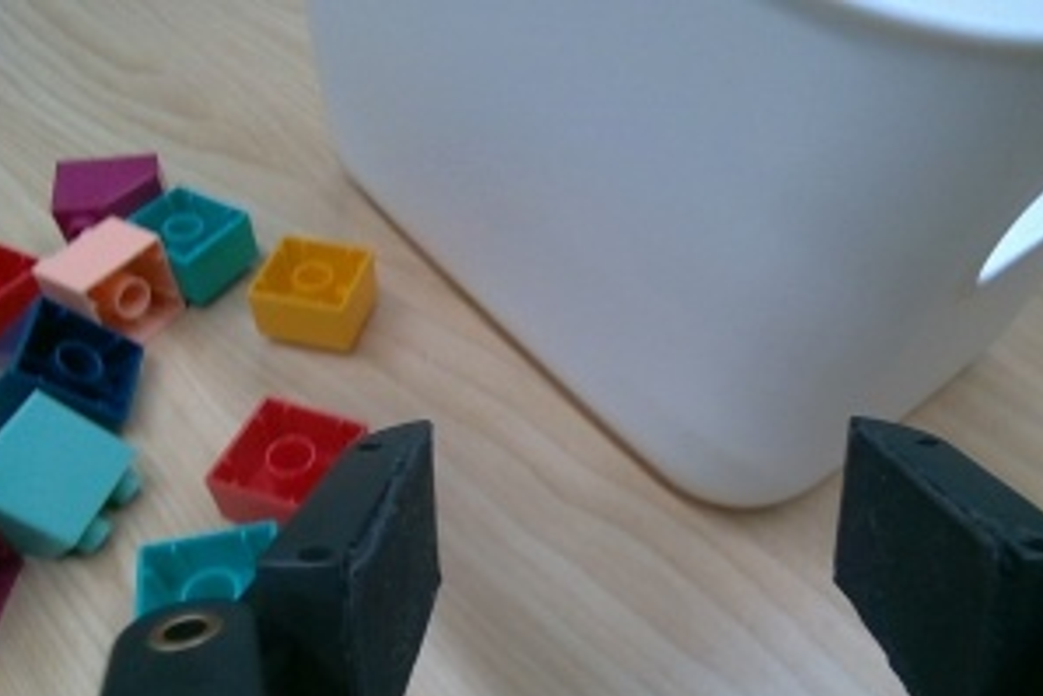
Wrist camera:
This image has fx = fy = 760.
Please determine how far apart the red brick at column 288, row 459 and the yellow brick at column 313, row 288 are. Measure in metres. The distance of the red brick at column 288, row 459 from the yellow brick at column 313, row 288 is about 0.072 m.
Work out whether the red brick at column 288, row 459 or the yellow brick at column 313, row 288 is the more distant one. When the red brick at column 288, row 459 and the yellow brick at column 313, row 288 are compared by camera distance, the farther is the yellow brick.
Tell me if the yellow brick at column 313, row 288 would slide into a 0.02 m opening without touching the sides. No
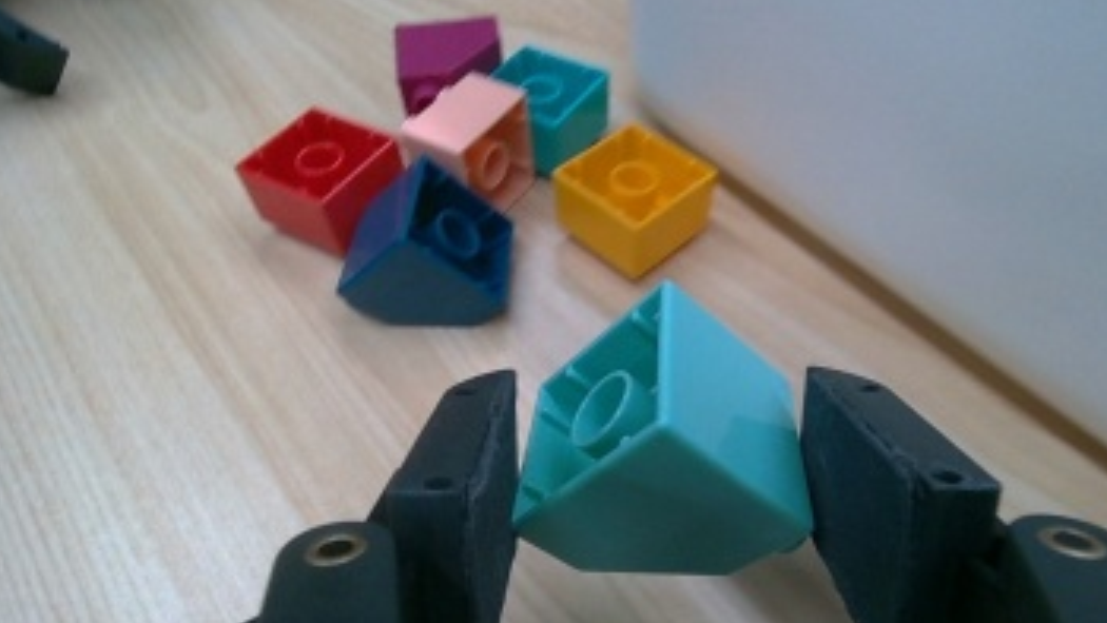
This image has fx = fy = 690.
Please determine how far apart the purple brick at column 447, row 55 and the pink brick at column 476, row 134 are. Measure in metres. The distance of the purple brick at column 447, row 55 from the pink brick at column 476, row 134 is about 0.039 m.
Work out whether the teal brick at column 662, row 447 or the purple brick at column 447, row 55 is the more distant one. When the teal brick at column 662, row 447 and the purple brick at column 447, row 55 are compared by camera distance, the farther is the purple brick.
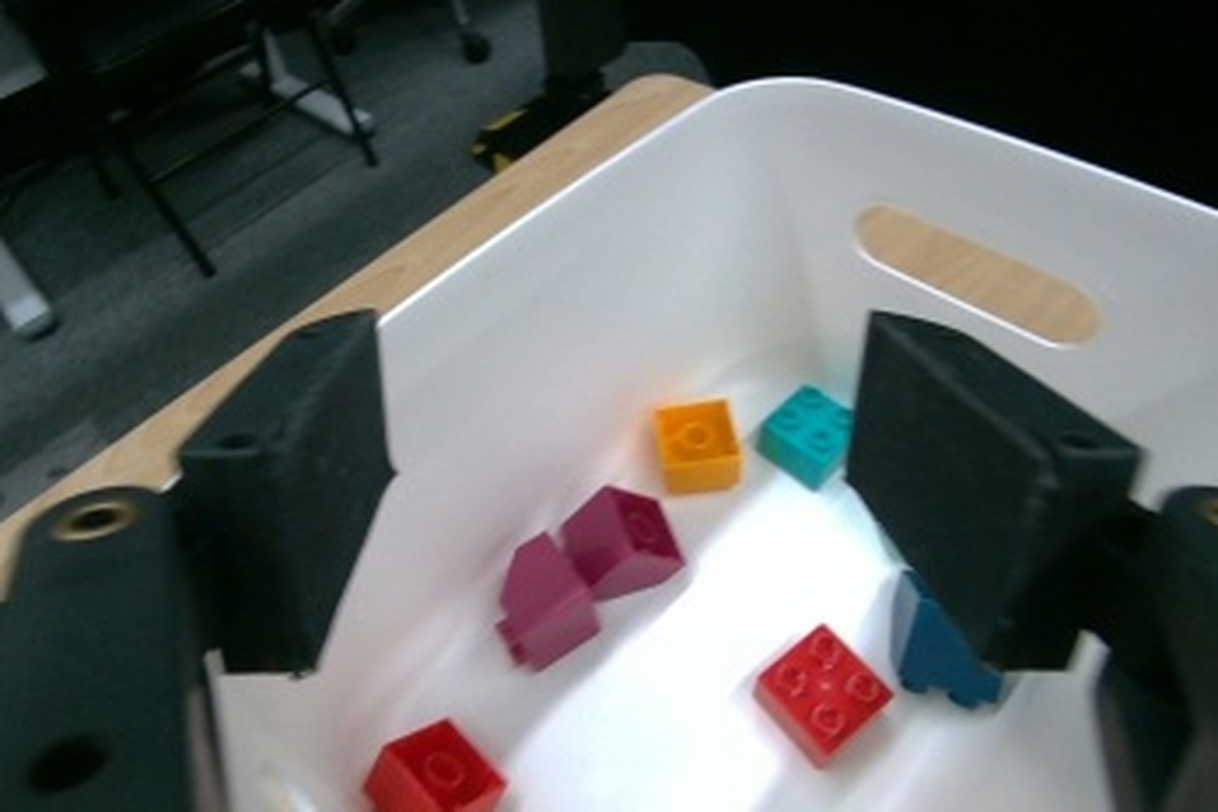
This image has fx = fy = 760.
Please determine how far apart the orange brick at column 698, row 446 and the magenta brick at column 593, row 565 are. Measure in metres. The distance of the orange brick at column 698, row 446 from the magenta brick at column 593, row 565 is about 0.066 m.
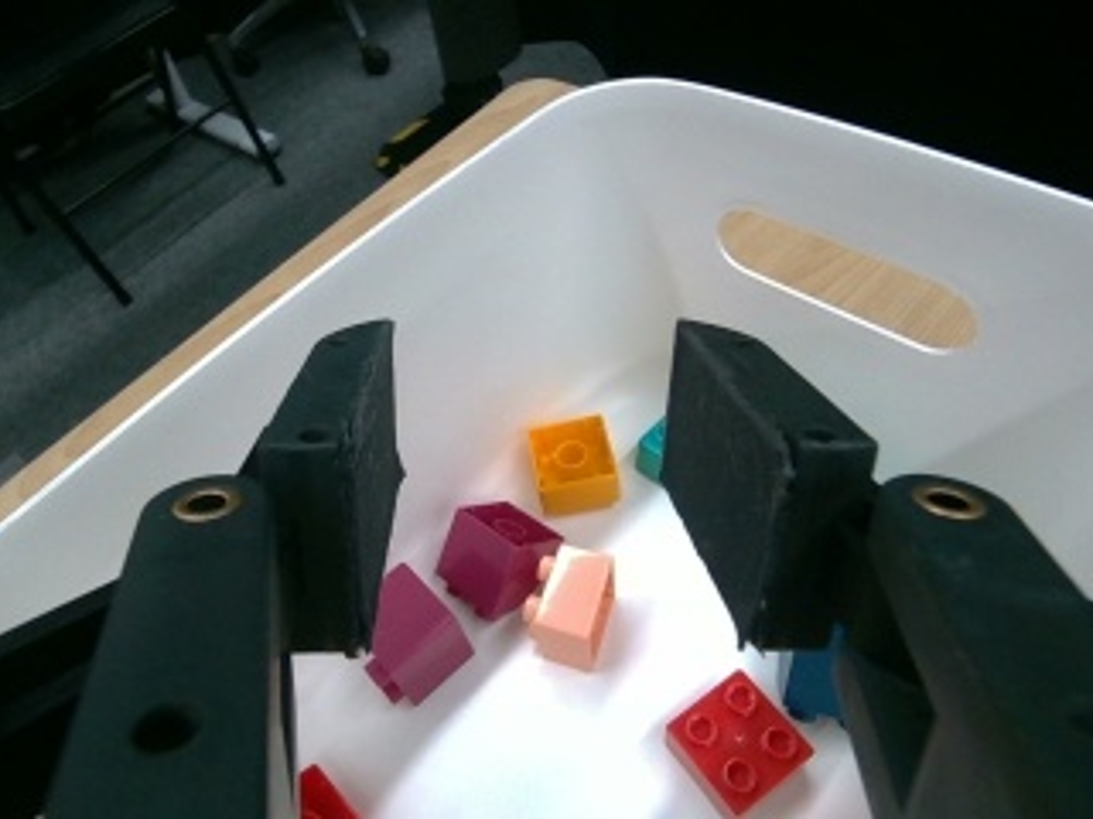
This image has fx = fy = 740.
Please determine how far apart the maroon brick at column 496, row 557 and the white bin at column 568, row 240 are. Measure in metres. The distance of the maroon brick at column 496, row 557 from the white bin is about 0.116 m.
